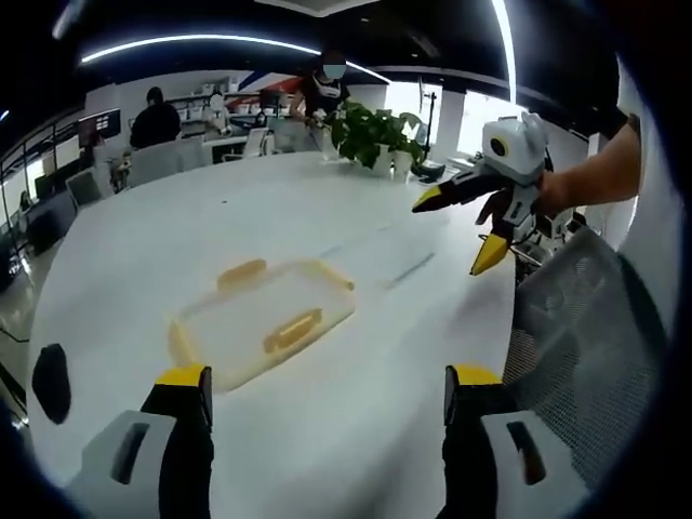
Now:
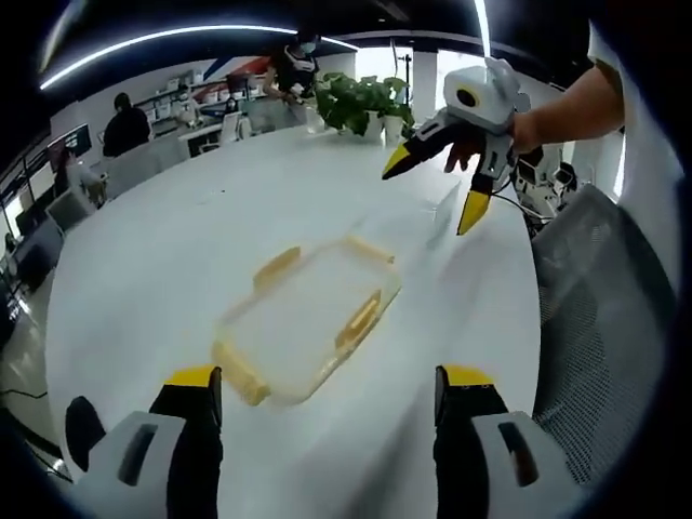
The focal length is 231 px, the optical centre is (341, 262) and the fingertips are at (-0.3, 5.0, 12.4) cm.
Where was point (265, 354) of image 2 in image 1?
[210, 346]
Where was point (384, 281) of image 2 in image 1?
[334, 304]
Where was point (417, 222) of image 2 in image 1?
[394, 256]
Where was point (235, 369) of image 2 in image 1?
[183, 354]
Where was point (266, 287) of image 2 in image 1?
[229, 291]
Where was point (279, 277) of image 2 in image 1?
[243, 284]
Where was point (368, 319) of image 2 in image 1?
[302, 332]
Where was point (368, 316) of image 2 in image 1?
[301, 329]
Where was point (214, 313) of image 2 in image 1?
[181, 305]
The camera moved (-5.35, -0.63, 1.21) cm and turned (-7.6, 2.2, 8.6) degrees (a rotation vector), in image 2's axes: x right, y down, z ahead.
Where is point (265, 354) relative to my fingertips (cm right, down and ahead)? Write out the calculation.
Match in image 1: (210, 346)
Lens distortion: too large to triangulate
Estimated depth ≈ 17.8 cm
Right of the camera ≈ -6.5 cm
Down from the camera ≈ 7.9 cm
From the fingertips = (right, down, depth) - fingertips = (-6.5, 7.9, 17.8) - (-0.3, 5.0, 12.4) = (-6.2, 2.9, 5.4) cm
Would the fingertips close on that exact spot? no
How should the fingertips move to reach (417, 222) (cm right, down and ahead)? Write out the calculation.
Match in image 1: (394, 256)
Lens distortion: too large to triangulate
Estimated depth ≈ 32.5 cm
Right of the camera ≈ 11.4 cm
Down from the camera ≈ -5.9 cm
From the fingertips = (right, down, depth) - fingertips = (11.4, -5.9, 32.5) - (-0.3, 5.0, 12.4) = (11.7, -10.9, 20.1) cm
Would the fingertips close on that exact spot? no
